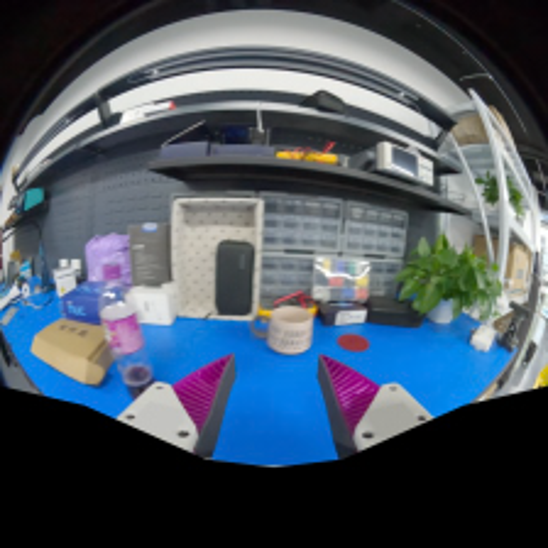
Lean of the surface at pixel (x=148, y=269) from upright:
4°
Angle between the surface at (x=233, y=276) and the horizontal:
88°
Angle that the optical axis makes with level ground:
14°
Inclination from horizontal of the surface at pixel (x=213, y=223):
90°
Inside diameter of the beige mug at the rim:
88 mm
